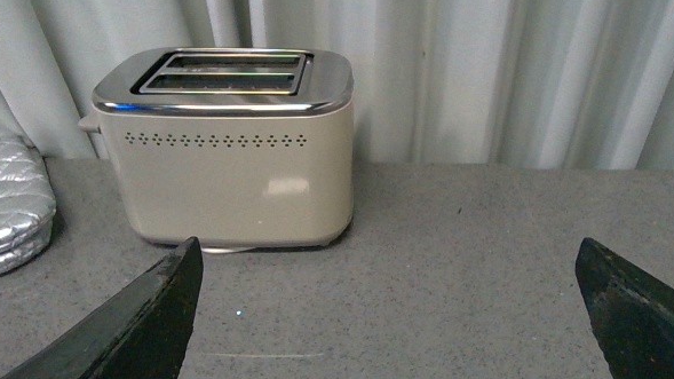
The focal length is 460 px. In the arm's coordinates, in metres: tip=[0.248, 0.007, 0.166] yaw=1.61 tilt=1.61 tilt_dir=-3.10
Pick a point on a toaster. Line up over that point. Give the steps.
Toaster: pixel (234, 155)
Going straight down, the gripper lands: below the picture
Gap right in the picture ≈ -0.115 m
Gap up in the picture ≈ 0.294 m
Picture right, in the arm's axes = (cos(yaw), sin(yaw)) = (cos(1.61), sin(1.61)) = (-0.039, 0.999)
Picture up, in the arm's axes = (-sin(yaw), cos(yaw)) = (-0.999, -0.039)
Move = gap right · picture right + gap up · picture up = -0.115 · (-0.039, 0.999) + 0.294 · (-0.999, -0.039) = (-0.289, -0.126) m
Target = tip + move = (0.248, 0.007) + (-0.289, -0.126) = (-0.041, -0.119) m
Distance to move = √((-0.289)² + (-0.126)²) = 0.315 m
Lined up before moving (within 0.02 m)? 0.315 ≥ 0.02, so no
